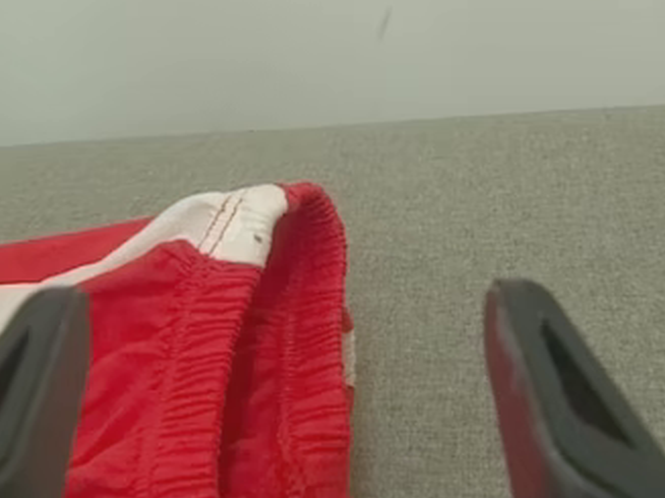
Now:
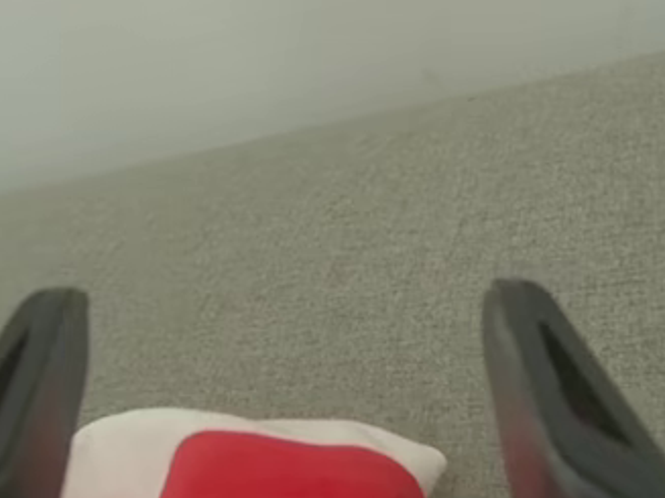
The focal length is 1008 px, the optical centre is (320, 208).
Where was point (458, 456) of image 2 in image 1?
hidden
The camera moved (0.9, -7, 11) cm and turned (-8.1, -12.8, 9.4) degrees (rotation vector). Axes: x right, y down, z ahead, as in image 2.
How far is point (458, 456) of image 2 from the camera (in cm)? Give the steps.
Same point in image 1: hidden, so can't triangulate
Estimated depth ≈ 21.4 cm
